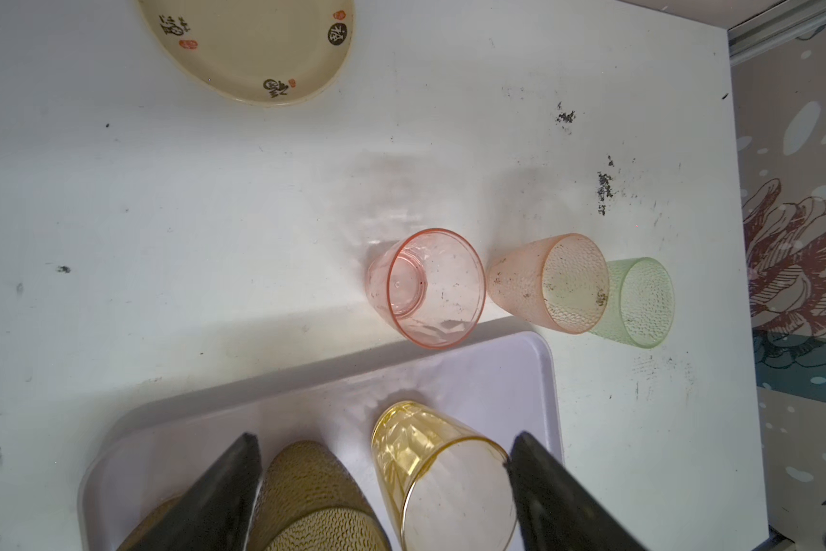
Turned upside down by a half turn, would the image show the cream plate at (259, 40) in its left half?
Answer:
no
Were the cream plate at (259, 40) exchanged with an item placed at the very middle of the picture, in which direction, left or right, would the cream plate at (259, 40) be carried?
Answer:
right
